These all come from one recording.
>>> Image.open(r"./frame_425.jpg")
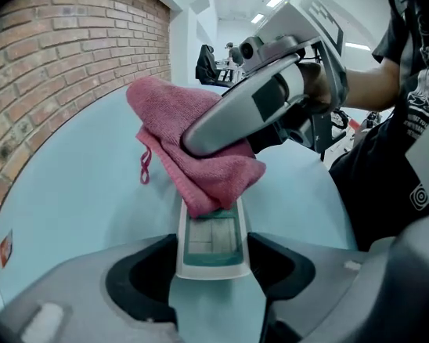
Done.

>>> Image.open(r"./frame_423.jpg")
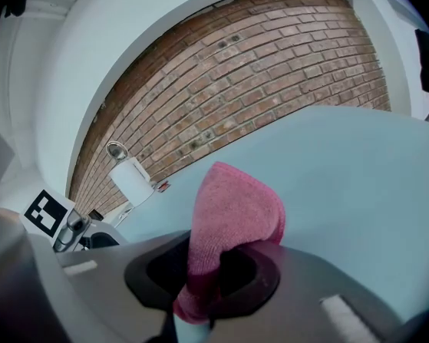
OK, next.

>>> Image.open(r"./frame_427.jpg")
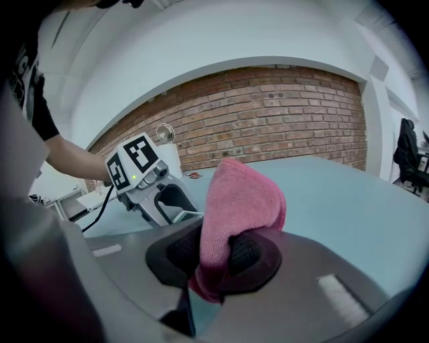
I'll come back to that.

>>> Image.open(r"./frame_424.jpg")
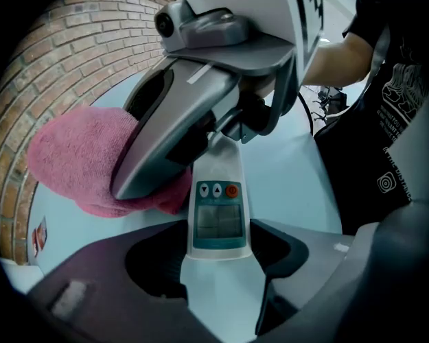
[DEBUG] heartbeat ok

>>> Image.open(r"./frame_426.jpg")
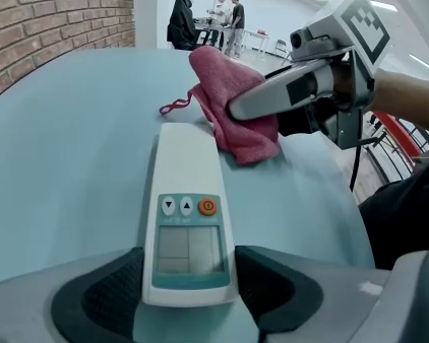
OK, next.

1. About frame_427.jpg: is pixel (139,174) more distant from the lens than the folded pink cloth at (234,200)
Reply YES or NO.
YES
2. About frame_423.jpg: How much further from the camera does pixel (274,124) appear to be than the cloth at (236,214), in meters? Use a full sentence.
The range offset of pixel (274,124) beyond the cloth at (236,214) is 0.359 metres.
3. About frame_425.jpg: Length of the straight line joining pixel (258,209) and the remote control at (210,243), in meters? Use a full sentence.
The Euclidean distance from pixel (258,209) to the remote control at (210,243) measures 0.075 metres.
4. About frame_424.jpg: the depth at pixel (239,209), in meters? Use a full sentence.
The camera sees pixel (239,209) at a depth of 0.070 metres.
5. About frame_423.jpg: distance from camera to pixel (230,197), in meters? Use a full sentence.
The camera is separated from pixel (230,197) by 0.095 metres.
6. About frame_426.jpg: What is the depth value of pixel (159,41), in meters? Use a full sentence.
Pixel (159,41) appears at a camera distance of 1.084 metres.
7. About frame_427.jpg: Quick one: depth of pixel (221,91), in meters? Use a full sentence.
From the lens, pixel (221,91) is about 0.594 metres away.
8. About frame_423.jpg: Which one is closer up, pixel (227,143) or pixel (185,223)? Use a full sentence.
From the camera's viewpoint, the closer of pixel (227,143) and pixel (185,223) is pixel (185,223).
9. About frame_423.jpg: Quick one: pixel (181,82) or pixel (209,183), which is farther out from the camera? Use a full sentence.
Looking at pixel (209,183) and pixel (181,82), the one further back is pixel (181,82).
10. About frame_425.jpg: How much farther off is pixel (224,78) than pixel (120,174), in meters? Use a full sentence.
Relative to the camera, pixel (224,78) is deeper than pixel (120,174) by 1.817 metres.
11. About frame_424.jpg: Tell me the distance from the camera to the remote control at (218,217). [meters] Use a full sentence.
The remote control at (218,217) lies at roughly 0.067 metres from the camera.
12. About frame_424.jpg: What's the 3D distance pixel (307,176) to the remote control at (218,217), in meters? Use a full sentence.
The direct distance between pixel (307,176) and the remote control at (218,217) works out to 0.170 metres.
